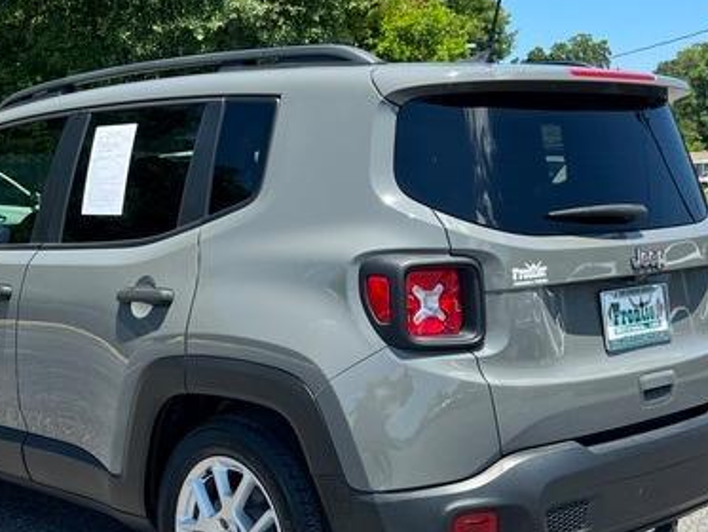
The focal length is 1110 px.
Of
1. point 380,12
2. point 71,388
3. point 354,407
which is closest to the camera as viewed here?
point 354,407

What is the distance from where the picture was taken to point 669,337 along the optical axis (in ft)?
11.6

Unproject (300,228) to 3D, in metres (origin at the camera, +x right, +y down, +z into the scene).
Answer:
(-0.15, -0.11, 3.19)

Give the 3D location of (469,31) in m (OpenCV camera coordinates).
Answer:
(2.83, -5.73, 27.88)

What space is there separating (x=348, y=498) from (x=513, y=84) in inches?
50.4

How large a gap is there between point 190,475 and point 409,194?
1.15 meters

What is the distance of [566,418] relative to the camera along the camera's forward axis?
3106 mm

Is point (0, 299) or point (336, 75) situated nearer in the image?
point (336, 75)

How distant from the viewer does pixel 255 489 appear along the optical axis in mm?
3307

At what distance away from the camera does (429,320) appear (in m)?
2.96

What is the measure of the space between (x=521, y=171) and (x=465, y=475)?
2.93 ft

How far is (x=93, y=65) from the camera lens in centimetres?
1841

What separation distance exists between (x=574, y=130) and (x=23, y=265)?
2046 mm

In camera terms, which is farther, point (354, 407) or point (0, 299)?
point (0, 299)

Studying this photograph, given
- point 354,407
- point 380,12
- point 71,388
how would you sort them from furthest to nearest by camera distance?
point 380,12
point 71,388
point 354,407

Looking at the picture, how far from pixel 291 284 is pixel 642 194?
122 centimetres

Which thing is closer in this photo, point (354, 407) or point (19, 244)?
point (354, 407)

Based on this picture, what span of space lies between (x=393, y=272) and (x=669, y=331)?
109 centimetres

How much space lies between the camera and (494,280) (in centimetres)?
303

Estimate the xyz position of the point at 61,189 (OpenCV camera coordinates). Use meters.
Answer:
(-1.07, -0.28, 4.07)

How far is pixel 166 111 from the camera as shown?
3787 mm

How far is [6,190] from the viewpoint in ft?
14.6

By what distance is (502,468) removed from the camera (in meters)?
2.97
